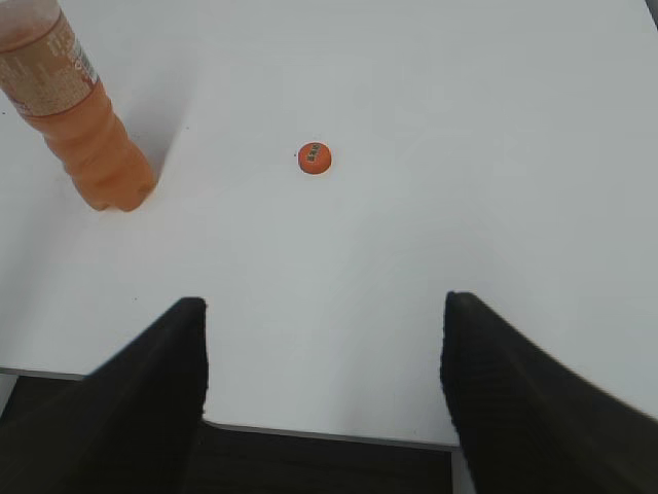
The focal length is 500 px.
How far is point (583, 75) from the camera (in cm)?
49.9
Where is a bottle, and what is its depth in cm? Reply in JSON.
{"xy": [72, 114], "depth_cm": 35.1}
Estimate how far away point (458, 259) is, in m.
0.39
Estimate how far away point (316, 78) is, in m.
0.52
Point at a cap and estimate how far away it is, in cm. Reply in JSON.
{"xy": [316, 156], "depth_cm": 44.5}
